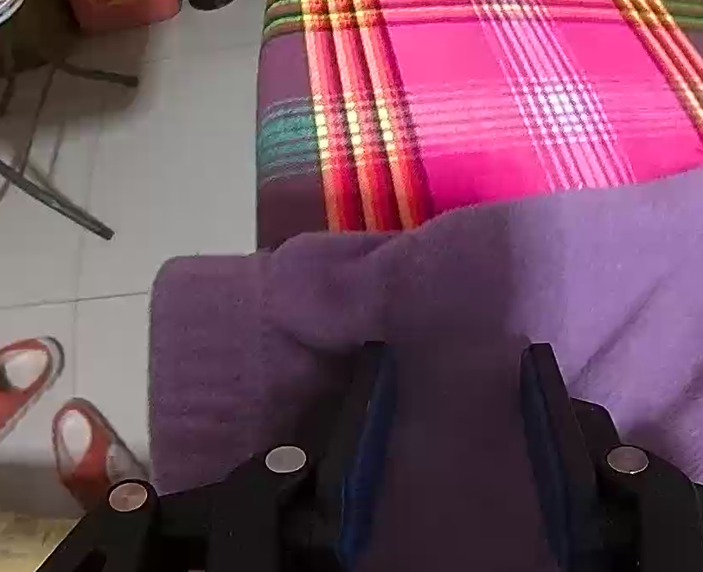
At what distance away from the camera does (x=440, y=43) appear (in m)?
0.182

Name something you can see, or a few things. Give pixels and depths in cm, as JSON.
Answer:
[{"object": "pink plaid bedspread", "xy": [510, 15], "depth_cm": 19.2}]

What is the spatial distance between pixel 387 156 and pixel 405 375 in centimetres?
7.4

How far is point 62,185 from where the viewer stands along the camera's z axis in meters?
0.998

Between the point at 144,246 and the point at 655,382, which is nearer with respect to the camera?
the point at 655,382

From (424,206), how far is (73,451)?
82.8 cm

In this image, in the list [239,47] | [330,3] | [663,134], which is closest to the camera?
[663,134]

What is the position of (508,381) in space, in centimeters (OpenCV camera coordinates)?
(3.5, 2.2, 11.6)

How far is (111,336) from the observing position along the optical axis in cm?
87.0

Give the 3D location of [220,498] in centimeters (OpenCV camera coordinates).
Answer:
(-2.2, 3.4, 7.8)

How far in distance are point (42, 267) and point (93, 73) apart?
1.508 feet

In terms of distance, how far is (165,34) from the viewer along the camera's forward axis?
1172 millimetres

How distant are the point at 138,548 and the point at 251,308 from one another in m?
0.061

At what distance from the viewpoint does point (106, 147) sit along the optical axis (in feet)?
3.391

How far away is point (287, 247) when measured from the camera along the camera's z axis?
0.414 ft

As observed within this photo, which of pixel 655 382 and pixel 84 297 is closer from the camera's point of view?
pixel 655 382

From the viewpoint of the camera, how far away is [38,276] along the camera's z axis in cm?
91.5

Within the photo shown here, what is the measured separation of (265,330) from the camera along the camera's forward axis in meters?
0.117
